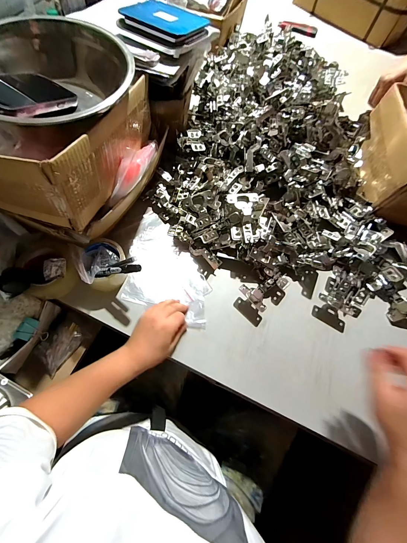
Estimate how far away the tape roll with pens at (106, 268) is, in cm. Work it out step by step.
Edge pixels: (75, 266), (141, 266)
Actual size ~ 12.6 cm
Size in pixels = 141 - 75 = 66 px
Focal length ~ 240 px
Distance from the camera = focal length * actual size / size in pixels = 240 * 12.6 / 66 = 45.8 cm
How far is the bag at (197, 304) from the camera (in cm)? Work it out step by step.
Edge pixels: (198, 273), (203, 328)
Actual size ~ 10.9 cm
Size in pixels = sqrt((203 - 198)**2 + (328 - 273)**2) = 55 px
Distance from the camera = focal length * actual size / size in pixels = 240 * 10.9 / 55 = 47.6 cm
